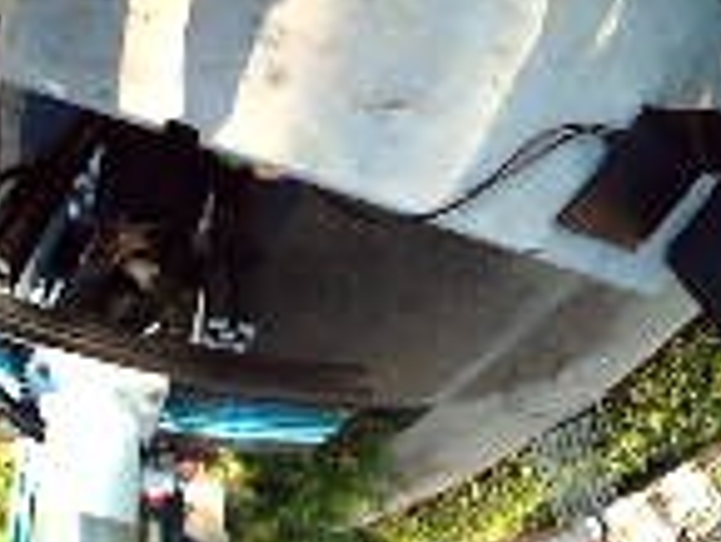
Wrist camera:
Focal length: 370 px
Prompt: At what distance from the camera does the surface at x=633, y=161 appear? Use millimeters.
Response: Approximately 524 mm.

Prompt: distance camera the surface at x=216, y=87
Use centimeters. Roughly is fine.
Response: I'd say 32 cm.

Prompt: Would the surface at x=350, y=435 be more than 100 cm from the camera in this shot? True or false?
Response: True.

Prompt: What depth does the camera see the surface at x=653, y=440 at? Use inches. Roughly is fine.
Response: Roughly 133 in.

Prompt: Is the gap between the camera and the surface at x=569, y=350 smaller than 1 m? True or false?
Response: False.

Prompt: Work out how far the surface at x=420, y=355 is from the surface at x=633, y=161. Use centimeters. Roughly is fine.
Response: It's about 150 cm.

